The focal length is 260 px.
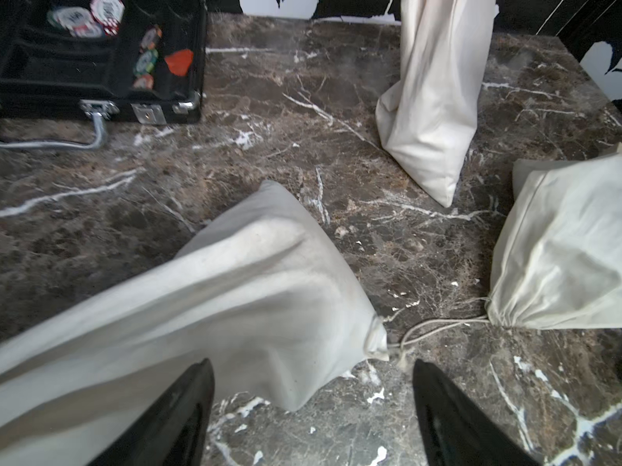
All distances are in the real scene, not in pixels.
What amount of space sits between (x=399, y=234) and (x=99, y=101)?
0.348 m

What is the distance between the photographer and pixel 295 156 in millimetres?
325

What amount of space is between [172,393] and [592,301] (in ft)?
1.043

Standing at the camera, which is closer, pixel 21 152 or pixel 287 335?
pixel 287 335

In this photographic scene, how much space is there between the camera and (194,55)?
0.329m

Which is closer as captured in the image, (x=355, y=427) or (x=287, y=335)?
(x=287, y=335)

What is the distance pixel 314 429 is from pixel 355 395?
43mm

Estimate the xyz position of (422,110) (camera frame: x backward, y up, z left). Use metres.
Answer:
(-0.258, 0.115, -0.111)

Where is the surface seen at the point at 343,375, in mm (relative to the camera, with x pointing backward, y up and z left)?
(-238, -120, -29)

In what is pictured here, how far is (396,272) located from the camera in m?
0.288

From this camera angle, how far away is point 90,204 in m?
0.259

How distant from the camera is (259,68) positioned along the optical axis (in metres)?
0.376

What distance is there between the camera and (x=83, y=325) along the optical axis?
11.0 centimetres

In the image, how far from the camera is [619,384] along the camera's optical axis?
280 mm

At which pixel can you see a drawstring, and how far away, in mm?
[441, 322], 274 mm

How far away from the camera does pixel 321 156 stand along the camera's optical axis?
0.332 meters

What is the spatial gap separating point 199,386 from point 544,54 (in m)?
0.800

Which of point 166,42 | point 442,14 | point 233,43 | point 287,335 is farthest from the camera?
point 233,43
